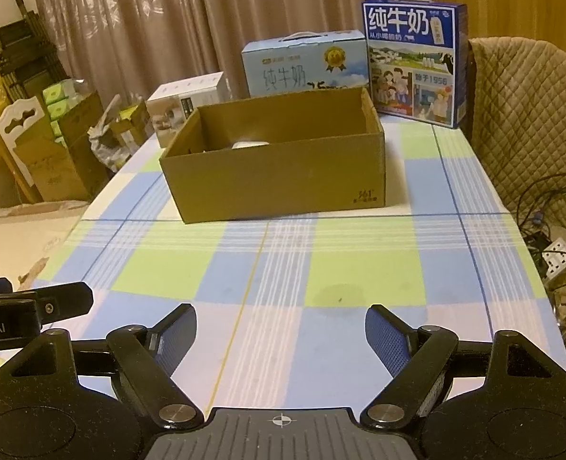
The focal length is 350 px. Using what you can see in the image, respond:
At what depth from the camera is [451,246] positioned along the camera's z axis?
452 mm

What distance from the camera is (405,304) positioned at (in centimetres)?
39.5

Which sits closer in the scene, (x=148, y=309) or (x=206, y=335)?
(x=206, y=335)

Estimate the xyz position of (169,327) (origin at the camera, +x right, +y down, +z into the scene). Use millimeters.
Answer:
(-34, 29, 101)

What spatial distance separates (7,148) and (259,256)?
1442 mm

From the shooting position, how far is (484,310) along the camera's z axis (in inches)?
14.23

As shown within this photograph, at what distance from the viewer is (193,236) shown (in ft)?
1.842

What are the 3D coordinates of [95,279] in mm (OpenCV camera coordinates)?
(-299, 80, 508)

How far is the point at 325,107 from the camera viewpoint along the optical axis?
0.649 m

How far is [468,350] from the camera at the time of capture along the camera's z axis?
0.264 feet

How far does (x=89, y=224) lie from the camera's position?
64.0 cm

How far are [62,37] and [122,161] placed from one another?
45.58 inches

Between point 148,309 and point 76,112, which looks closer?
point 148,309

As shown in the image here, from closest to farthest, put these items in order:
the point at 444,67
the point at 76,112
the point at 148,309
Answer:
the point at 148,309 → the point at 444,67 → the point at 76,112

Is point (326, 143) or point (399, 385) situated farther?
point (326, 143)

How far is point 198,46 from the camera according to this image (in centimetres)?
155.1

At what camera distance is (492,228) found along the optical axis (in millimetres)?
462

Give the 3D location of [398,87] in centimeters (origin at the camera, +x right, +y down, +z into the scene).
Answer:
(26.5, -32.5, 73.7)

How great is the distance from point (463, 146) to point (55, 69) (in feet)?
7.193

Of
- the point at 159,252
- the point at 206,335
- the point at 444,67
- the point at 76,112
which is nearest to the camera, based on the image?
the point at 206,335

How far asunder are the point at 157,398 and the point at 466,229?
0.507 metres

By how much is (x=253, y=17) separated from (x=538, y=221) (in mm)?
1452

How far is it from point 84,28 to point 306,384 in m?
2.090
